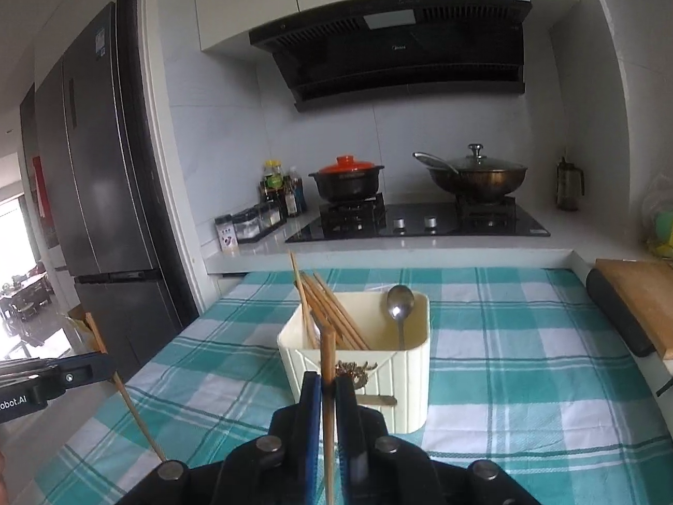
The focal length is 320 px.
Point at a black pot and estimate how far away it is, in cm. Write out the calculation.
Pixel: (335, 186)
Opposite edges: (317, 188), (379, 181)
Span in pixels = √((379 − 317)² + (188 − 181)²) = 62 px
Real span ≈ 20.1 cm
Depth = focal length × real span / span in pixels = 320 × 20.1 / 62 = 103.7 cm
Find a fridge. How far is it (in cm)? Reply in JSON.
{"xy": [99, 202], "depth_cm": 94.7}
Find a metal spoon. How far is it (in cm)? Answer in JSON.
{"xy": [398, 298], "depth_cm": 39.0}
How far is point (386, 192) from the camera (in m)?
1.242
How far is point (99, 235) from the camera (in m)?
1.029
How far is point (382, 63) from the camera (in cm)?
88.0
